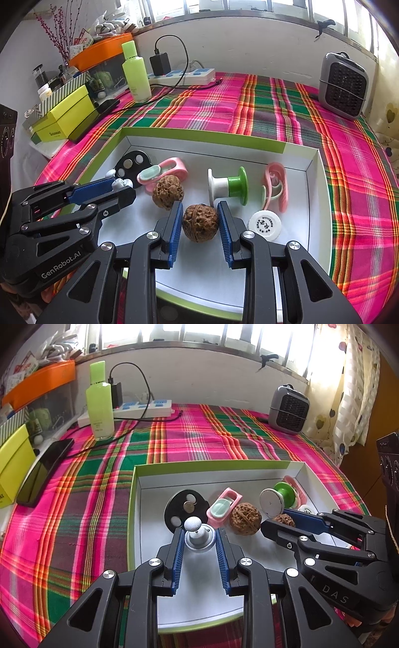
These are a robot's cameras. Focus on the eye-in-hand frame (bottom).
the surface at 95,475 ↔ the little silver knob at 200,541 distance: 6.7 inches.
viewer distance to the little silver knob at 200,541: 4.5 inches.
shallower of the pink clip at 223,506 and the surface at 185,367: The pink clip at 223,506.
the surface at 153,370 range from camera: 14.4 inches.
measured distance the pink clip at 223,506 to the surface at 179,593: 3.4 inches.
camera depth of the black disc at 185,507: 5.1 inches.
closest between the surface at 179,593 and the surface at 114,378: The surface at 179,593.
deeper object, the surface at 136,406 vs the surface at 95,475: The surface at 136,406.
